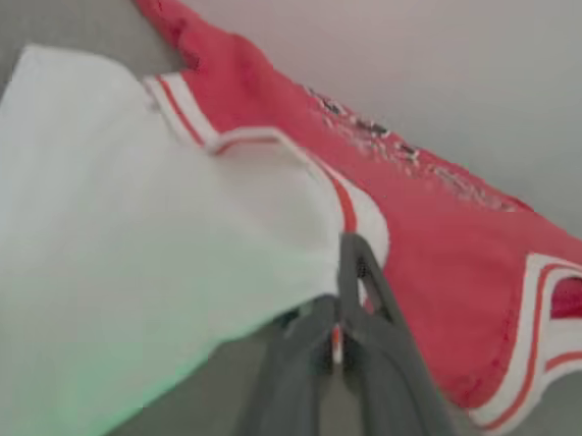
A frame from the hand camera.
Query: Pixel <570, 76> is further than pixel <537, 7> by how much?
Result: ~69 millimeters
Query: Pixel <492, 166> is further than pixel <272, 38> by how much?
Result: ~179 millimeters
Query: Pixel <458, 123> is further than pixel <272, 43> by how much?
Result: ~108 millimeters
Query: Pixel <305, 53> is how far from the camera?
Result: ~426 millimeters
Query: Distance from pixel <272, 38> to pixel <537, 7>?
Result: ~233 millimeters
Query: What's the spatial distance between pixel <458, 123> and pixel <305, 53>?
Result: ~197 millimeters
